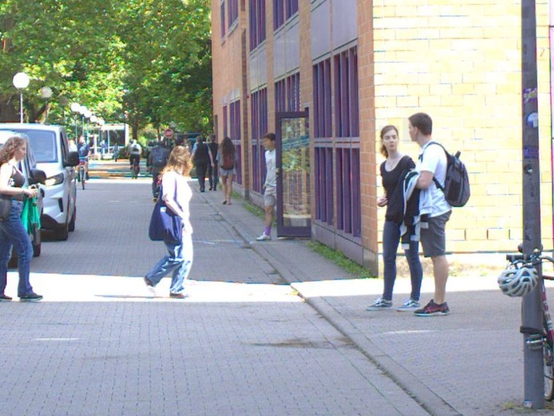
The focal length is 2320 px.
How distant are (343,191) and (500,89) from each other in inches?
346

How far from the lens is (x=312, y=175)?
42.6m

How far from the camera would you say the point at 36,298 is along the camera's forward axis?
2362 cm

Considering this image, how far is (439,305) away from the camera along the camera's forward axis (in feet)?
71.3

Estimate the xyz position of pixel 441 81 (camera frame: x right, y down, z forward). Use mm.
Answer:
(1853, -1414, 26280)

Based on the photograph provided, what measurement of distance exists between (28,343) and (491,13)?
30.8 feet

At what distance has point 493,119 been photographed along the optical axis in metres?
26.3

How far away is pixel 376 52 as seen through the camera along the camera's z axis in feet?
96.9

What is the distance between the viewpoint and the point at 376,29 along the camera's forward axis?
28.3m

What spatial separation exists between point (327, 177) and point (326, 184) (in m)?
0.11

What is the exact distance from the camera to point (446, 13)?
26.3m

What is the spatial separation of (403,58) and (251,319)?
5.96 metres

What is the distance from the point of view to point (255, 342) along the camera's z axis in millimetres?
18826

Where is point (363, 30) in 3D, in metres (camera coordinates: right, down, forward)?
(1.12, -2.28, 30.14)

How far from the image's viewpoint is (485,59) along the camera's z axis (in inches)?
1036

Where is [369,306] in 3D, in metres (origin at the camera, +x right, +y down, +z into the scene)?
(0.90, 0.94, 22.45)
